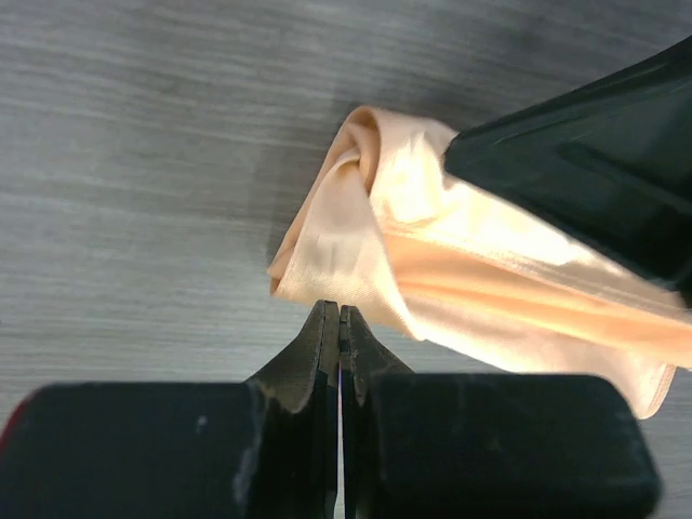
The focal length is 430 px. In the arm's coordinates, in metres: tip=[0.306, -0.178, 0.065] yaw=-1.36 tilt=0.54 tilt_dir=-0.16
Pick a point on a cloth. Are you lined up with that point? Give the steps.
Cloth: pixel (440, 262)
Spot straight below the gripper: (331, 300)
Gap right in the image ≈ 0.052 m
Gap up in the image ≈ 0.004 m
Image right, in the arm's axes = (cos(yaw), sin(yaw)) = (cos(-1.36), sin(-1.36)) = (0.209, -0.978)
Image up, in the arm's axes = (-sin(yaw), cos(yaw)) = (0.978, 0.209)
Move = gap right · image right + gap up · image up = 0.052 · (0.209, -0.978) + 0.004 · (0.978, 0.209) = (0.015, -0.050) m
Target = tip + move = (0.306, -0.178) + (0.015, -0.050) = (0.321, -0.228) m
Length of the move = √(0.015² + (-0.050)²) = 0.052 m
Lined up (within 0.02 m)? 0.052 ≥ 0.02, so no
